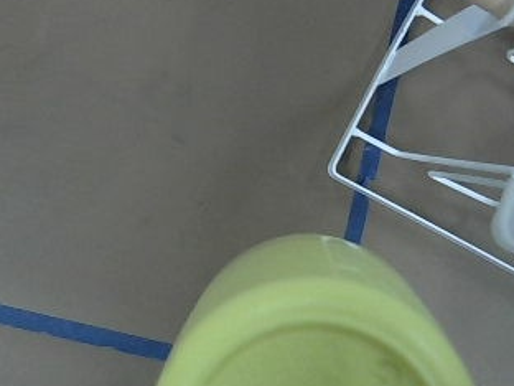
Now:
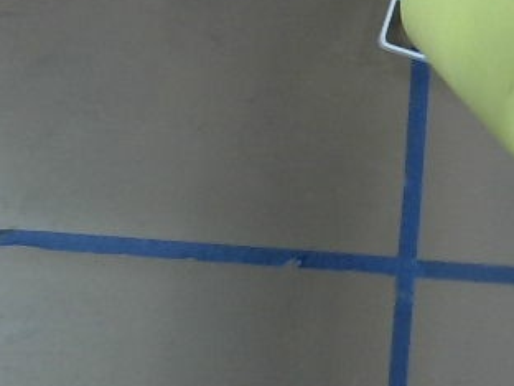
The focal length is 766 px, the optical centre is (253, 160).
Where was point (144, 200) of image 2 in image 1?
[76, 282]
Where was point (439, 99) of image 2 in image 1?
[372, 232]
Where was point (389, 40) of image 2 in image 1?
[338, 170]
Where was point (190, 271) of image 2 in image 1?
[109, 361]
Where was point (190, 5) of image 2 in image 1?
[159, 104]
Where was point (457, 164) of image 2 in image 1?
hidden
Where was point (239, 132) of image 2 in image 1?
[183, 232]
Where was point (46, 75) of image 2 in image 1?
[5, 142]
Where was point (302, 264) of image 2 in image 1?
hidden
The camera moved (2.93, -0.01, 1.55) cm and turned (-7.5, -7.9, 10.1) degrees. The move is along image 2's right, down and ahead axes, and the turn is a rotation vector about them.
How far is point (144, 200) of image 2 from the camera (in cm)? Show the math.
Match in image 1: (76, 282)
Lens distortion: small
With the camera's turn undone = (76, 282) rotated by (7.5, 7.9, -10.1) degrees = (200, 199)
Disparity in x = 200 - 144 = 56 px
Pixels from centre = 200 - 253 = -53 px
Depth = (focal length × move right - pixels from centre × move ahead) / disparity = (766 × 2.93 - (-53) × 1.55) / 56 = (2244.38 - (-82.15)) / 56 = 2326.53 / 56 = 41.5 cm
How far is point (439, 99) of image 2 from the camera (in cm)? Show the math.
Match in image 1: (372, 232)
Lens distortion: small
With the camera's turn undone = (372, 232) rotated by (7.5, 7.9, -10.1) degrees = (485, 100)
Disparity in x = 485 - 439 = 46 px
Pixels from centre = 485 - 253 = 232 px
Depth = (focal length × move right - pixels from centre × move ahead) / disparity = (766 × 2.93 - 232 × 1.55) / 46 = (2244.38 - 359.6) / 46 = 1884.78 / 46 = 41.0 cm
